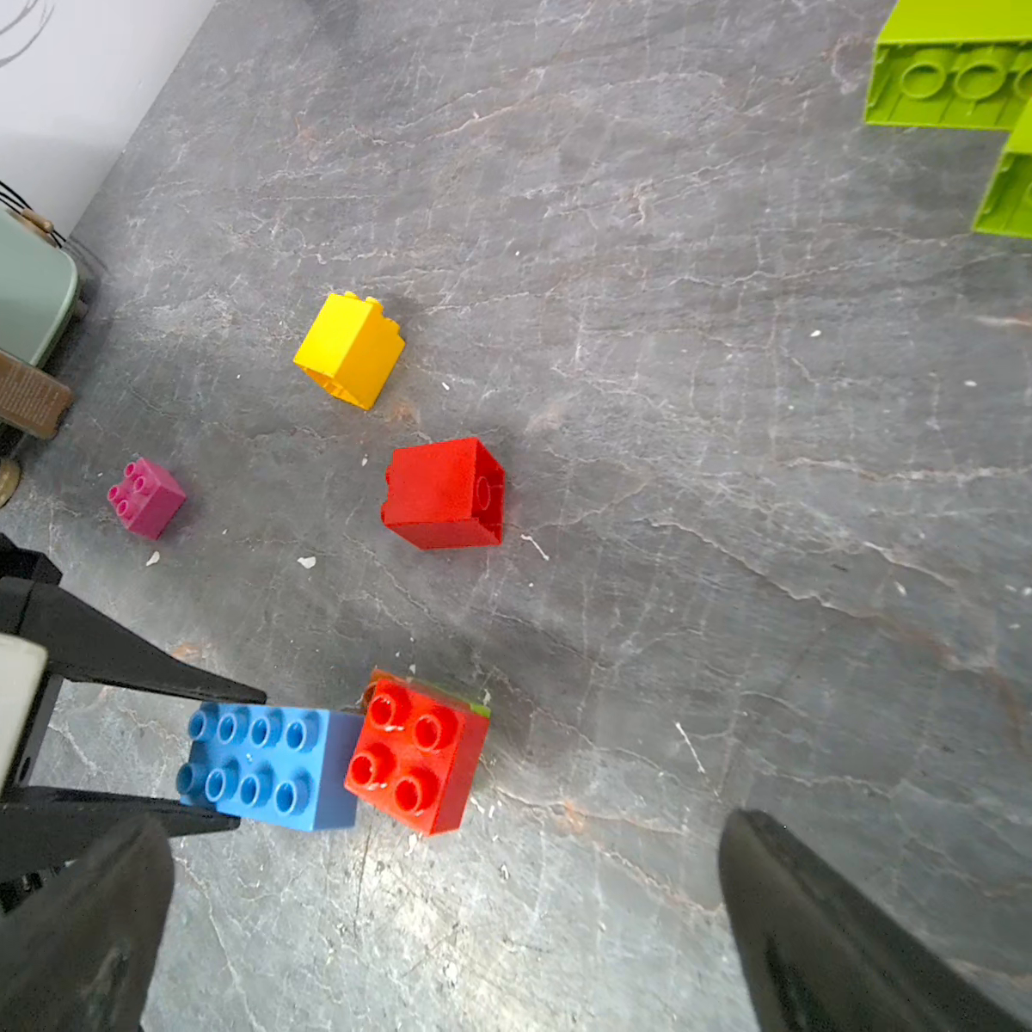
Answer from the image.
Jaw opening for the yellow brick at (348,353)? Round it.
4 cm
